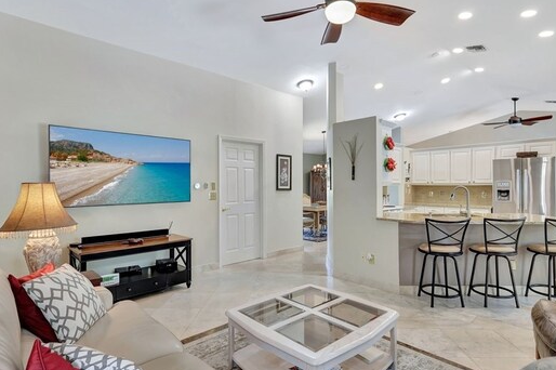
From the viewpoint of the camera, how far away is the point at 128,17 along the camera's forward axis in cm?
326

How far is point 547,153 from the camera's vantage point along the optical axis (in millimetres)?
6065

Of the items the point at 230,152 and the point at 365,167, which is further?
the point at 230,152

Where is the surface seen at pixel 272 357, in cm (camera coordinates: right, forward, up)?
(-3, 203, -114)

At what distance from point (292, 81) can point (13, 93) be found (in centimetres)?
342

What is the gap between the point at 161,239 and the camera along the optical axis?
385 cm

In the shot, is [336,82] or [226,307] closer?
[226,307]

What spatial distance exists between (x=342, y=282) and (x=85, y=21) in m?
4.10

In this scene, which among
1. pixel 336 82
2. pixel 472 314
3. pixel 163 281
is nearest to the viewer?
pixel 472 314

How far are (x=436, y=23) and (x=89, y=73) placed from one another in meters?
3.90

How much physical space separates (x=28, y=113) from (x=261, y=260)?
11.5 feet

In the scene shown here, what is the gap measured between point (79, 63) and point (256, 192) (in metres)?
2.87

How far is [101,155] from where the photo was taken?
3.60 meters

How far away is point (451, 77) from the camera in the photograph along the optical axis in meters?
5.05

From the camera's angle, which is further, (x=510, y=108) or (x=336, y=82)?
(x=510, y=108)

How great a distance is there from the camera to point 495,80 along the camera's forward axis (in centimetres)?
510

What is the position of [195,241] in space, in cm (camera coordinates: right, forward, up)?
(-116, 443, -81)

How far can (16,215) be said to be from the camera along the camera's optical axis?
2419 millimetres

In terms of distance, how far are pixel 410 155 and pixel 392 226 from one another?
5.20 m

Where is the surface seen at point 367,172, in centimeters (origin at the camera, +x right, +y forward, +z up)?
(112, 383, 15)

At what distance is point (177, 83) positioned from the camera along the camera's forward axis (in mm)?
4237

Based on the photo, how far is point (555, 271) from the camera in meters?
3.32

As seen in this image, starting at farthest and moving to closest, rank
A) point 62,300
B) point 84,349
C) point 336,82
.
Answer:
point 336,82 > point 62,300 > point 84,349
